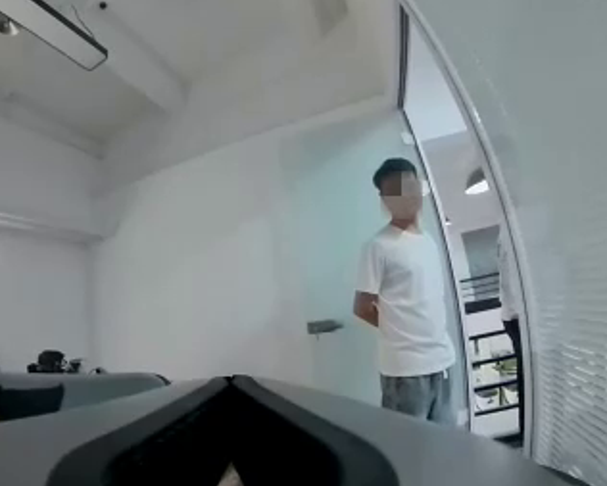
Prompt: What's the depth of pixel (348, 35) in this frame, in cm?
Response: 222.4

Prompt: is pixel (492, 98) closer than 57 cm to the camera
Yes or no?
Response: No.

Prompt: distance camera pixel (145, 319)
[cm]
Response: 222.7

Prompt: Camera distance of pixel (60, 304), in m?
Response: 2.157

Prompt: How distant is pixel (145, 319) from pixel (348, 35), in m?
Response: 3.048

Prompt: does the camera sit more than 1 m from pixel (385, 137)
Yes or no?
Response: Yes.

